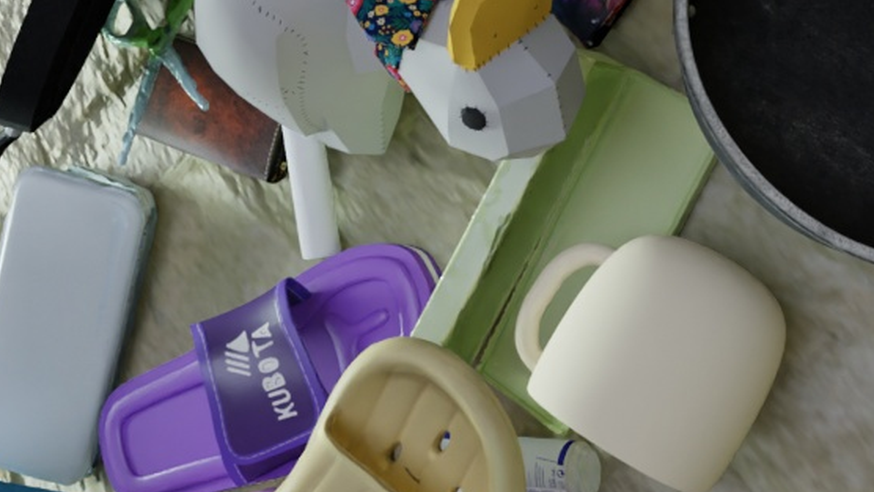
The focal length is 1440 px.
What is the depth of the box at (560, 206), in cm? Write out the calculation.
Endpoints: (653, 78), (486, 380)
Physical size ≈ 17.3 cm
Size in the image = √((653 - 486)² + (380 - 78)²) = 345 px
Depth = focal length × physical size / size in the image = 1440 × 17.3 / 345 = 72.2 cm
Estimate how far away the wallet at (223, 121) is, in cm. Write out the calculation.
Endpoints: (141, 112), (285, 168)
Physical size ≈ 9.7 cm
Size in the image = √((285 - 141)² + (168 - 112)²) = 155 px
Depth = focal length × physical size / size in the image = 1440 × 9.7 / 155 = 90.1 cm
